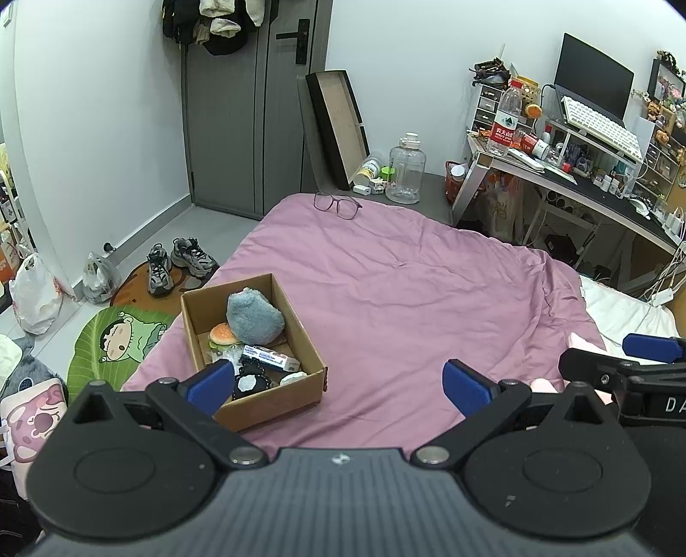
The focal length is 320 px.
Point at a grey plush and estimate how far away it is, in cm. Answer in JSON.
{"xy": [256, 321], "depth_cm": 45.6}
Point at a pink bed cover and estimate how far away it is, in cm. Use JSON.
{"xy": [394, 292], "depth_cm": 63.2}
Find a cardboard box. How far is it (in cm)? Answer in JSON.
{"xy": [203, 308], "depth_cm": 47.7}
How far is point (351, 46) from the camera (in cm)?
101.8
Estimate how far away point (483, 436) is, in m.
0.07
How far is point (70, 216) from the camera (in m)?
0.96
